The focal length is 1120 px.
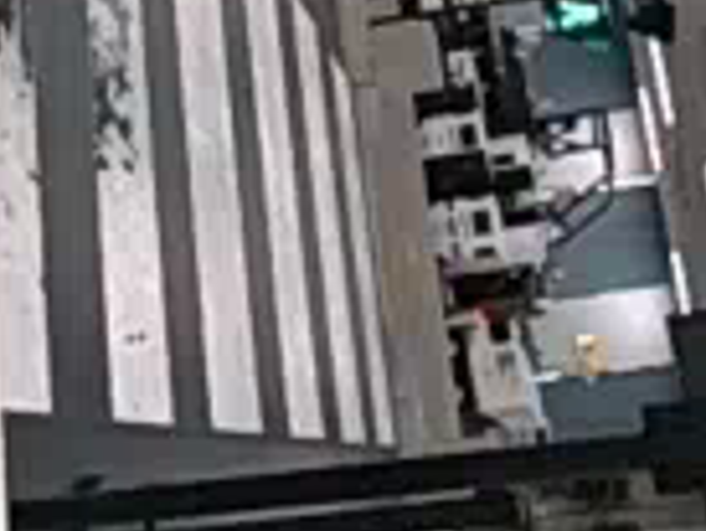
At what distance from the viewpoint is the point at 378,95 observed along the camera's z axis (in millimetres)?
7471

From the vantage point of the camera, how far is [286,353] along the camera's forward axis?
4264 millimetres

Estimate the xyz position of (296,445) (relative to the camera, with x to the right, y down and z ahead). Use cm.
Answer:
(-22.7, 67.2, 424.0)

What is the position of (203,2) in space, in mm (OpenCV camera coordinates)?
(-531, -922, 3852)

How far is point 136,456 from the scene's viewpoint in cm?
269.6

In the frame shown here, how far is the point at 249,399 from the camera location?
146.79 inches

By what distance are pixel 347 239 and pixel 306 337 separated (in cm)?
131.7

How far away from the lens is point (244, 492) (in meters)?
1.578

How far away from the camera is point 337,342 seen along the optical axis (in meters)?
5.235

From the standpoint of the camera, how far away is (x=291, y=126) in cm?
490.9

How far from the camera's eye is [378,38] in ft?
23.361

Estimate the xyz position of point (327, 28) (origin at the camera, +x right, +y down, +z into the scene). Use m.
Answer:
(-0.163, -1.347, 6.323)

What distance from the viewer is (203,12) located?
12.567ft
